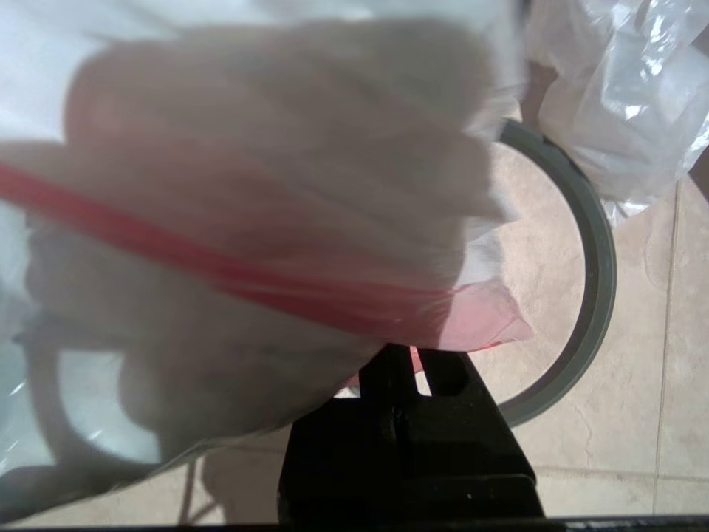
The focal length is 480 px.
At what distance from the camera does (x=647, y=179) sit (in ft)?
1.182

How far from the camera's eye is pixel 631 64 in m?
0.303

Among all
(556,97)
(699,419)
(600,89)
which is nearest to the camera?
(600,89)

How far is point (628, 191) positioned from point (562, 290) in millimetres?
91

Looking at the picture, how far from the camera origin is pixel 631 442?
40.5 centimetres

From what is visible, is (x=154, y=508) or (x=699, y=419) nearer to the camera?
(x=154, y=508)

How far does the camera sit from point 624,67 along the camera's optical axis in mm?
303

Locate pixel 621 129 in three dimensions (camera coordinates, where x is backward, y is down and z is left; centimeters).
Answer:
(-32.3, -9.0, -17.6)

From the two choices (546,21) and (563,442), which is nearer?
(546,21)

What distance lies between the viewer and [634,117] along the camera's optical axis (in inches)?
12.43

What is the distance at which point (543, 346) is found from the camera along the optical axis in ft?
1.298

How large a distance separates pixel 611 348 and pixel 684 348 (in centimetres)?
6.9

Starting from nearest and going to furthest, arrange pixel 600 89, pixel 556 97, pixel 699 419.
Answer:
pixel 600 89, pixel 556 97, pixel 699 419

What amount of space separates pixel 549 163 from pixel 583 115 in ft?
0.232

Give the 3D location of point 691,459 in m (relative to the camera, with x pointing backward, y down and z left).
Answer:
(-0.414, 0.165, -0.286)

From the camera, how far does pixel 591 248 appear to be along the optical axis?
40.6cm

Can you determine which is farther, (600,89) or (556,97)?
(556,97)

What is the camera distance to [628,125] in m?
0.320

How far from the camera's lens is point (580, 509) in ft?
1.320

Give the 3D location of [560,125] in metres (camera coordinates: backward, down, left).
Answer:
(-0.364, -0.105, -0.154)

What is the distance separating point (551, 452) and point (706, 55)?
11.99 inches

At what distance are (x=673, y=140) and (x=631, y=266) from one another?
4.58 inches

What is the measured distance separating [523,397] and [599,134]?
0.208 meters
